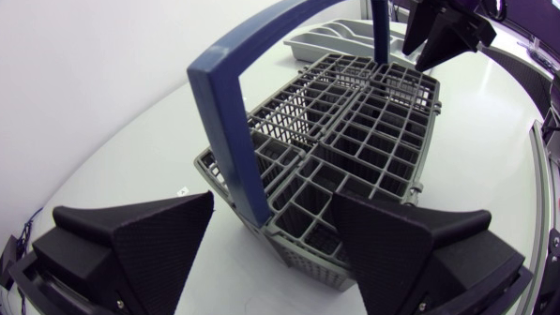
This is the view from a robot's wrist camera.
| deeper object, the surface at (155, 27) vs the surface at (327, 304) | The surface at (155, 27). |
| proximity winner the surface at (393, 101) vs the surface at (191, 218) | The surface at (191, 218). |
| est. distance the surface at (106, 133) to the surface at (189, 239) | 61 centimeters. |
| foreground pick, the surface at (189, 239) vs the surface at (106, 133) | The surface at (189, 239). |
| the surface at (312, 308) camera range | 17 centimeters. |
